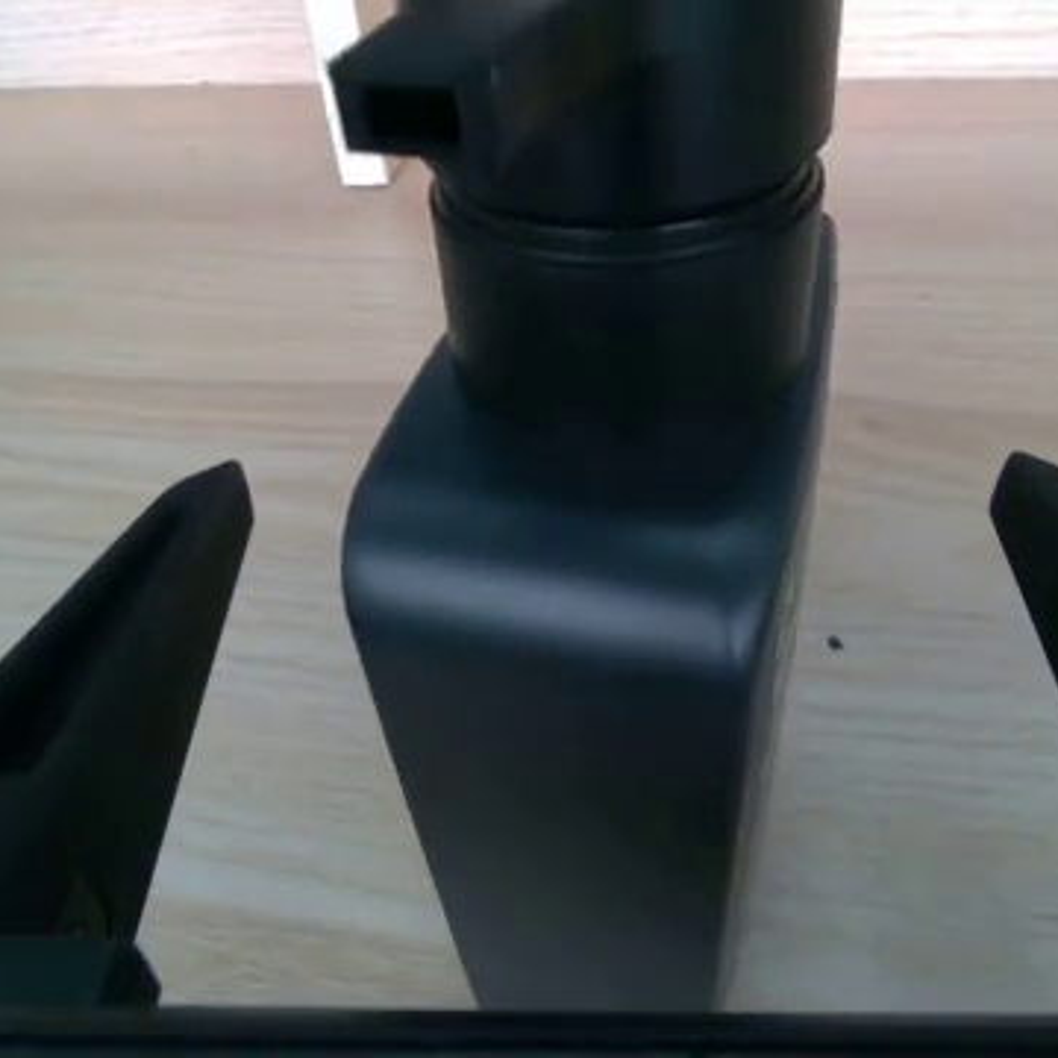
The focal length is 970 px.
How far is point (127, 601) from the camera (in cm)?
9.3
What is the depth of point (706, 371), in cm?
7.9
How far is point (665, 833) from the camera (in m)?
0.090
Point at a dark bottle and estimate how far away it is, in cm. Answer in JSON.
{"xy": [577, 524], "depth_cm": 7.6}
